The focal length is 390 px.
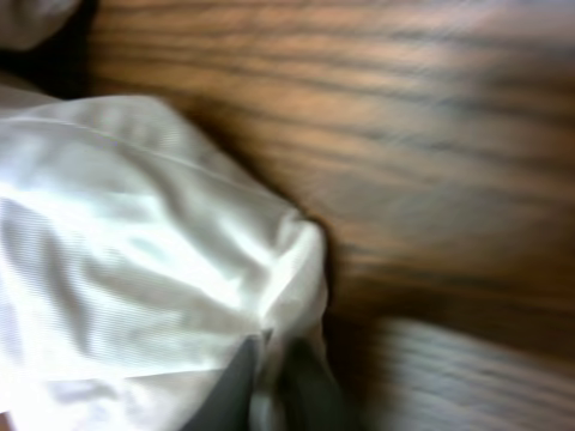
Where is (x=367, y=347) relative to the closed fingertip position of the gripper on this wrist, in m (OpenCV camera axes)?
(0.026, 0.003, 0.017)

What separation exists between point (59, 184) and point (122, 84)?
42 millimetres

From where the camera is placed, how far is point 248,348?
0.083 metres

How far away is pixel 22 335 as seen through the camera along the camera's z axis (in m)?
0.126

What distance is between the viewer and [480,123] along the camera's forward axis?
82 millimetres

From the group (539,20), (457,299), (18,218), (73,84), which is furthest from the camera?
(73,84)

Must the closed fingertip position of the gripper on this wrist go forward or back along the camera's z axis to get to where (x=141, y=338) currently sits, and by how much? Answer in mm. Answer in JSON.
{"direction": "forward", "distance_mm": 20}

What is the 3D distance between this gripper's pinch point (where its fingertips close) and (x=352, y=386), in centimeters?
3.7

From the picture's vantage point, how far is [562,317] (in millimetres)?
85

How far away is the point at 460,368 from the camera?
10.0cm

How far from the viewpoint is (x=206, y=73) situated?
4.41 inches

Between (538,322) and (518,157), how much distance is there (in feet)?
0.123

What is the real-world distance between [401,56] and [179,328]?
0.092m

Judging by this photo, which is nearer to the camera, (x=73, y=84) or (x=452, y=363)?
(x=452, y=363)

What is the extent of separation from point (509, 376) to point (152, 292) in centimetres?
9.6

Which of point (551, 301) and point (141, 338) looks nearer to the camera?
point (551, 301)

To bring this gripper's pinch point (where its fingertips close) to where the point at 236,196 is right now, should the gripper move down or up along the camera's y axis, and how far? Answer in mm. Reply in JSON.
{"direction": "up", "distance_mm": 40}

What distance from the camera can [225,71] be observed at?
0.109 metres

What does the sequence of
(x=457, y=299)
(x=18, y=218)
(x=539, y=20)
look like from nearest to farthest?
(x=539, y=20), (x=457, y=299), (x=18, y=218)

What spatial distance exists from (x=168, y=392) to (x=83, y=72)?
0.115 m

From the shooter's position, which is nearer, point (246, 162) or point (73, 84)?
point (246, 162)

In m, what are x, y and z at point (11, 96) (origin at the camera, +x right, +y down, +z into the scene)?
(-0.093, -0.040, 0.127)

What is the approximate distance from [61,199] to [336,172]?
0.080 metres

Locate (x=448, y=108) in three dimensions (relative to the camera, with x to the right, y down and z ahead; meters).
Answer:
(0.035, -0.023, 0.084)

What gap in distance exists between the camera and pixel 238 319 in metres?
0.107

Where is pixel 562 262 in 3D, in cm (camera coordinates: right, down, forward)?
(5.7, 1.0, 8.2)

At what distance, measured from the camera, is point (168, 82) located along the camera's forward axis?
12.0cm
